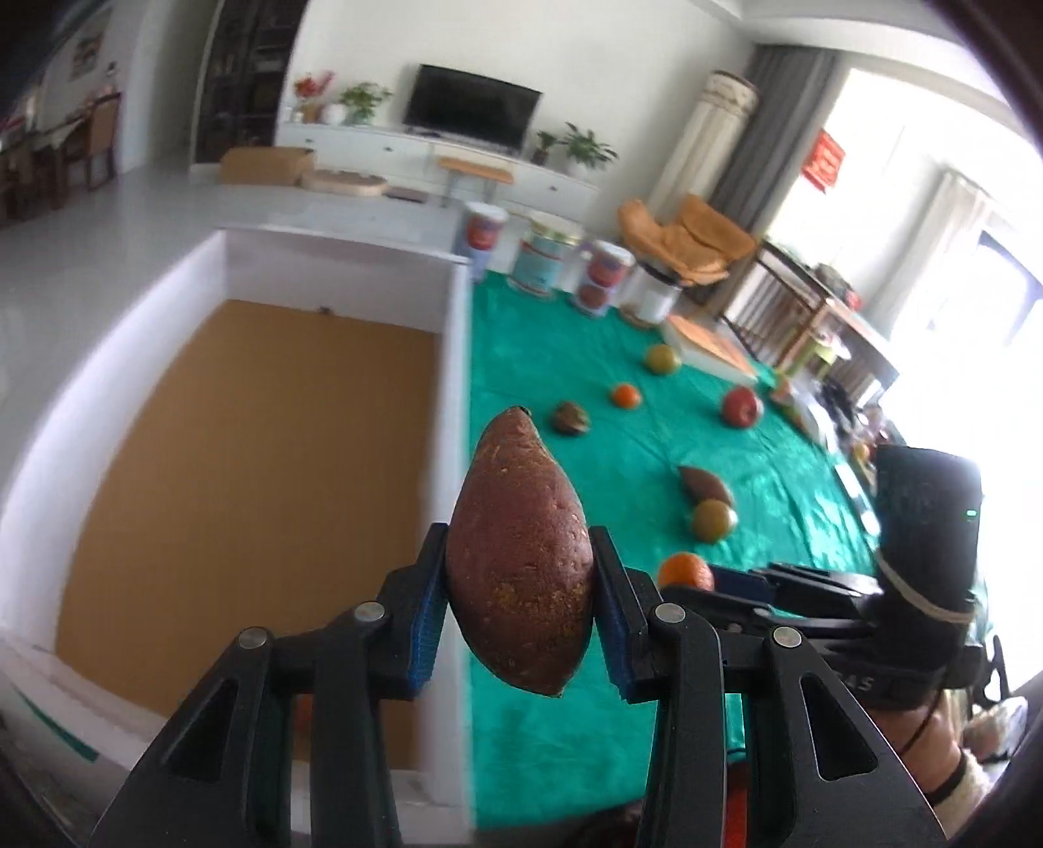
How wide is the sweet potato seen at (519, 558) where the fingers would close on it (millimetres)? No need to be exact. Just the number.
41
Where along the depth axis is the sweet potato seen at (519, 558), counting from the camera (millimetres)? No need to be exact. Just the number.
102
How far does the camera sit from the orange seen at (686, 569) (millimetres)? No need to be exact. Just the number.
195
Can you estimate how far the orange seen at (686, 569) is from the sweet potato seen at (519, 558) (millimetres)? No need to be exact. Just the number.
136
